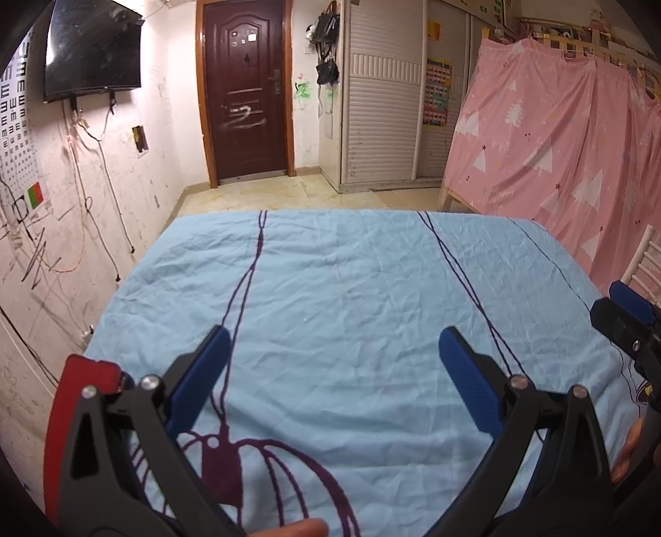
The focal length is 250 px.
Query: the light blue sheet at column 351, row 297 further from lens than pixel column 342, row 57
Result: no
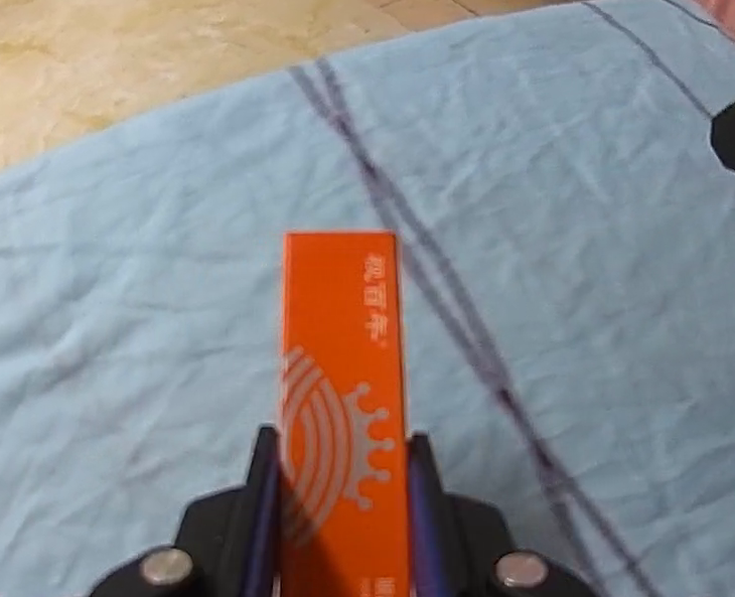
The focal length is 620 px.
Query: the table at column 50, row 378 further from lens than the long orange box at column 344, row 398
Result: yes
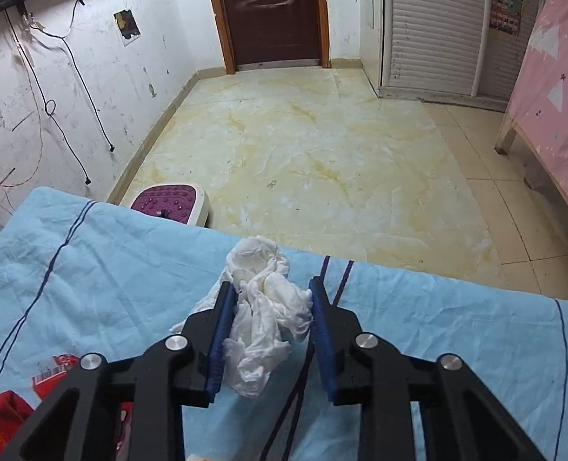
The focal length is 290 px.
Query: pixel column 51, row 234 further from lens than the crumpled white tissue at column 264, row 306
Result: yes
